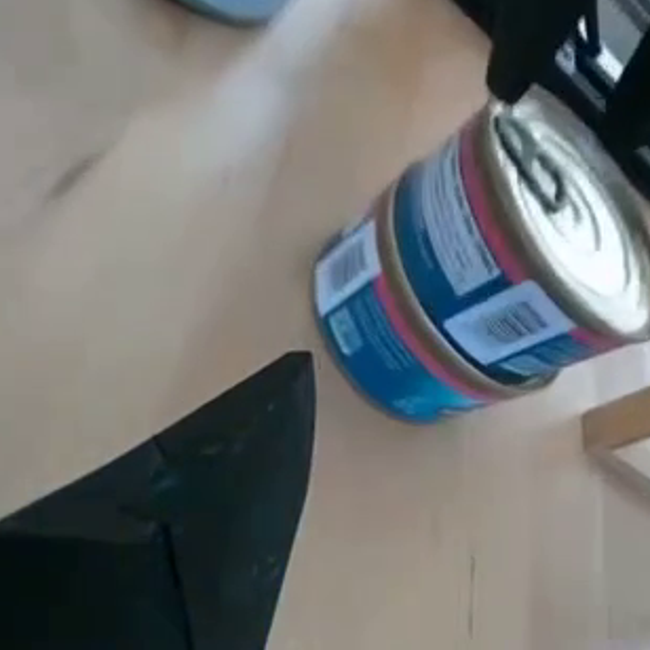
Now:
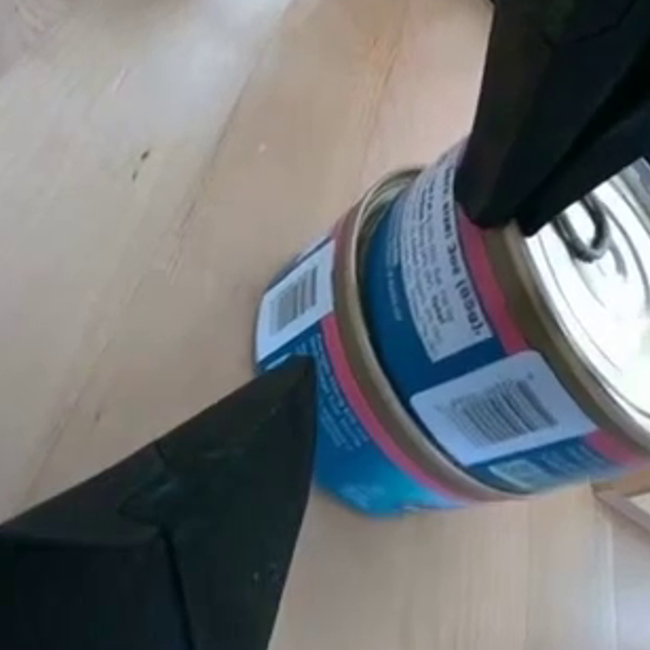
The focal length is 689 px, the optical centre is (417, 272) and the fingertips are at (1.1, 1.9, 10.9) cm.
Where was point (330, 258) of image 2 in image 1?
[373, 232]
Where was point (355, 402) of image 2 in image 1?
[402, 331]
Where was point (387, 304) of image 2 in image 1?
[420, 259]
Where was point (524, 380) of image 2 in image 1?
[525, 300]
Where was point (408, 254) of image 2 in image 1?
[432, 221]
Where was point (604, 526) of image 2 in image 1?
[595, 479]
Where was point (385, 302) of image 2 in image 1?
[418, 258]
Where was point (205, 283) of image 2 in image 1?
[275, 268]
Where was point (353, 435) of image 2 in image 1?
[402, 358]
